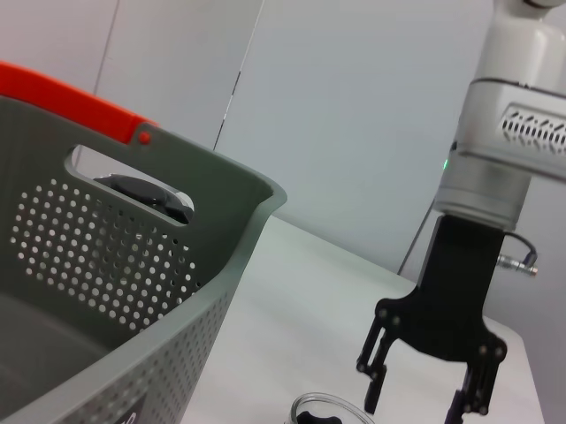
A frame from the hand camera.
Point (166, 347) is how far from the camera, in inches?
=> 9.8
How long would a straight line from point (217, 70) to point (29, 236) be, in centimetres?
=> 45.9
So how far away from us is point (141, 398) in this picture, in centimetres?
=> 24.9
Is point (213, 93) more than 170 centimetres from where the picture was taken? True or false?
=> False.
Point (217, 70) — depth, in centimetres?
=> 81.7
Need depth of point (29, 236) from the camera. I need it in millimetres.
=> 440
